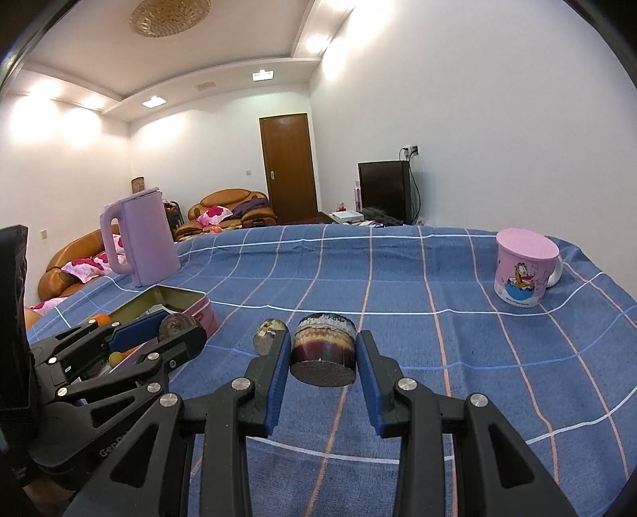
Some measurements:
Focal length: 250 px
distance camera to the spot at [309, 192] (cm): 439
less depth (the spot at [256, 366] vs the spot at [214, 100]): spot at [256, 366]
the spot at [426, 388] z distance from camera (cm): 7
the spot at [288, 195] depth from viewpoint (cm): 430
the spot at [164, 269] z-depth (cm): 49
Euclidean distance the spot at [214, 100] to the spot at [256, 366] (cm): 489
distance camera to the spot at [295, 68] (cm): 287
